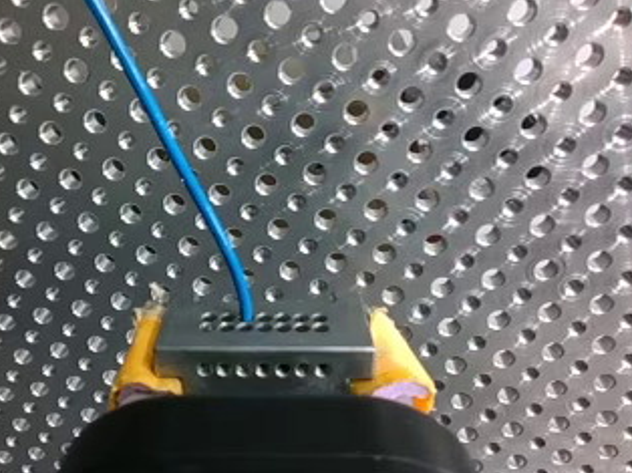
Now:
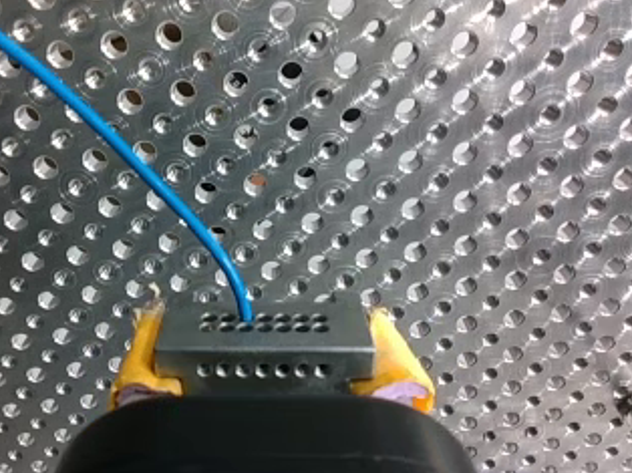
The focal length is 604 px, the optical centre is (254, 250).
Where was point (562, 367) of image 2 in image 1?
out of view
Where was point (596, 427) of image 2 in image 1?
out of view
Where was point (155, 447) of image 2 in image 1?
on the gripper
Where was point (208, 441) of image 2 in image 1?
on the gripper
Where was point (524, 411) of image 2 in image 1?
out of view
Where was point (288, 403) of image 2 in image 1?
on the gripper
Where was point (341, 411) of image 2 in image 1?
on the gripper
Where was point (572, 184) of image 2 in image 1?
out of view
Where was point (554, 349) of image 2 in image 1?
out of view
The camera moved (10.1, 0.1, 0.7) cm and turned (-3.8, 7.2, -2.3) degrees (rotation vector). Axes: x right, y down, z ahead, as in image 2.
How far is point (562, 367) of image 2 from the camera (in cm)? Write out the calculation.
In image 1: out of view, so can't triangulate
Depth by eye ≈ 28.0 cm
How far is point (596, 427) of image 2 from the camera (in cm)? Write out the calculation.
In image 1: out of view, so can't triangulate
Depth by eye ≈ 29.7 cm
